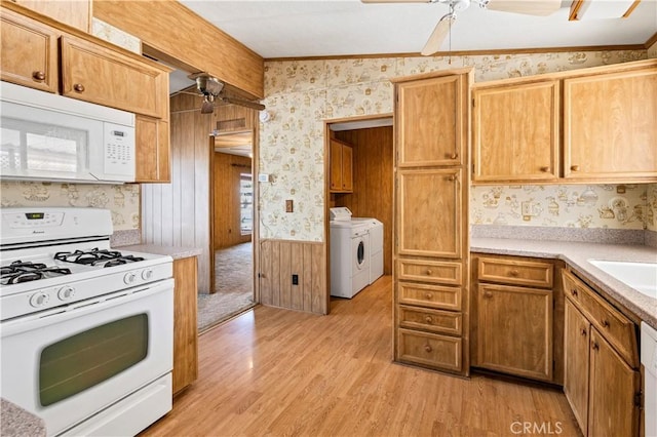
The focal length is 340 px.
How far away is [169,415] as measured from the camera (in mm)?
2000

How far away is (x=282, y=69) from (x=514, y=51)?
7.75 feet

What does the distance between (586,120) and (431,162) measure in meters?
1.06

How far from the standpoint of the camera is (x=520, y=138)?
8.14 ft

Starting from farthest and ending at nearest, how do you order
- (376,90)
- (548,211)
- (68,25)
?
(376,90) → (548,211) → (68,25)

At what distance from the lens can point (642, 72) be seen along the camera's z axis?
7.15 ft

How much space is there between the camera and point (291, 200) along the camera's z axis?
154 inches

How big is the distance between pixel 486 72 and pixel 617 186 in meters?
1.37

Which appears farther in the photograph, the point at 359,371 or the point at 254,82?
the point at 254,82

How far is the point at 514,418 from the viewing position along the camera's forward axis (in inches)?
77.7

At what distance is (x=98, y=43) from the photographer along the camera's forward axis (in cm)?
193

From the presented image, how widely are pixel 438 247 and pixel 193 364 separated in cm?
188

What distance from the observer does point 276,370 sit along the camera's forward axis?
253cm

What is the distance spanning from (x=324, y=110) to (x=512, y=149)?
1972 millimetres

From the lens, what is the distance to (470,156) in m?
2.35

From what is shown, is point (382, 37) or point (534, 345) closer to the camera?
point (534, 345)

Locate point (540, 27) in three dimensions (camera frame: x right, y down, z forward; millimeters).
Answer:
(1573, -1421, 2504)

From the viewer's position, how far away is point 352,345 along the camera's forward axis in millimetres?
2979

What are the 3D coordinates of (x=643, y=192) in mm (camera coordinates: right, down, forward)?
(2330, -194, 2498)

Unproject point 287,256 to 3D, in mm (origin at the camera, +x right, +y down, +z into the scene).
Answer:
(-473, 449, 3932)

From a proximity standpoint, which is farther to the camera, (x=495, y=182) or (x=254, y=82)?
(x=254, y=82)

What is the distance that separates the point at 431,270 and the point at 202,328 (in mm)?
2248

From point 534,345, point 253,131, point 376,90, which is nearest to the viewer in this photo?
point 534,345
